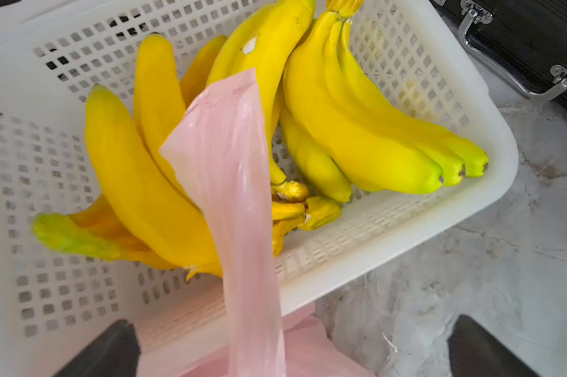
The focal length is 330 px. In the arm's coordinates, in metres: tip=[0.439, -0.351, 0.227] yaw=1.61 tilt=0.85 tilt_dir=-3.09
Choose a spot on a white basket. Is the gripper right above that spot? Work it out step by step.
White basket: at (387, 230)
Spot straight below the gripper: (296, 312)
Gap right in the image ≈ 0.059 m
Gap up in the image ≈ 0.045 m
Image right, in the arm's axes = (cos(yaw), sin(yaw)) = (cos(1.61), sin(1.61)) = (-0.039, 0.999)
Image up, in the arm's axes = (-sin(yaw), cos(yaw)) = (-0.999, -0.039)
Move = gap right × image right + gap up × image up = 0.059 × (-0.039, 0.999) + 0.045 × (-0.999, -0.039) = (-0.047, 0.057) m
Goal = tip + move = (0.439, -0.351) + (-0.047, 0.057) = (0.392, -0.294) m
Distance to move = √((-0.047)² + 0.057²) = 0.074 m
Lined up (within 0.02 m)? 0.074 ≥ 0.02, so no
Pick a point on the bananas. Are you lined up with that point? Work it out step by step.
Bananas: at (358, 128)
Spot straight below the gripper: (296, 312)
Gap right in the image ≈ 0.041 m
Gap up in the image ≈ 0.103 m
Image right, in the arm's axes = (cos(yaw), sin(yaw)) = (cos(1.61), sin(1.61)) = (-0.039, 0.999)
Image up, in the arm's axes = (-sin(yaw), cos(yaw)) = (-0.999, -0.039)
Move = gap right × image right + gap up × image up = 0.041 × (-0.039, 0.999) + 0.103 × (-0.999, -0.039) = (-0.104, 0.037) m
Goal = tip + move = (0.439, -0.351) + (-0.104, 0.037) = (0.335, -0.314) m
Distance to move = √((-0.104)² + 0.037²) = 0.110 m
Lined up (within 0.02 m)? 0.110 ≥ 0.02, so no
